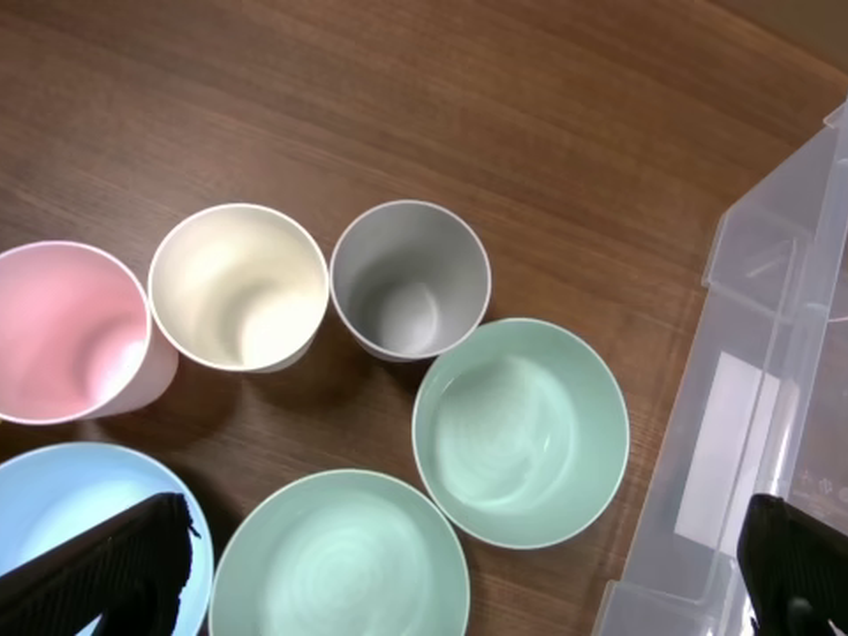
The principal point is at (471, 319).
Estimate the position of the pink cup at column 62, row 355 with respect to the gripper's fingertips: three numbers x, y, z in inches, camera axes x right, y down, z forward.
-8.2, -0.6, 7.8
